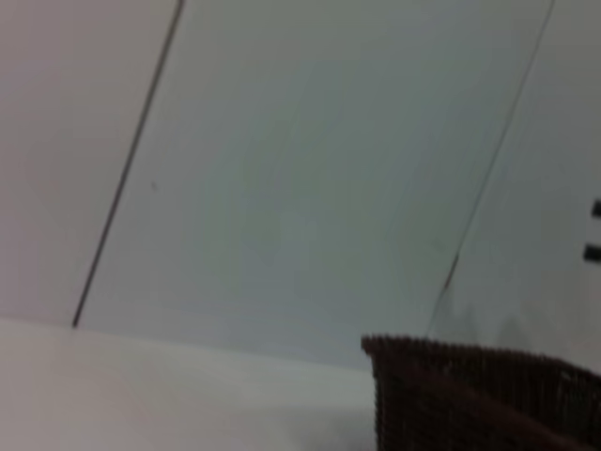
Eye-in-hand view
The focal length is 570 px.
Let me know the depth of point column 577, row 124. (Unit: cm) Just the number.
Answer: 82.7
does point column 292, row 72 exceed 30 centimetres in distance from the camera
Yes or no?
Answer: Yes.
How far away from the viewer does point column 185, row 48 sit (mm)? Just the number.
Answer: 608
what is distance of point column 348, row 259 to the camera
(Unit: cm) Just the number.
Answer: 76.6
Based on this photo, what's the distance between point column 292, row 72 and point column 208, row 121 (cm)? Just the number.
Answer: 11.3
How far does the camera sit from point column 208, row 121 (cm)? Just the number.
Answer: 63.8
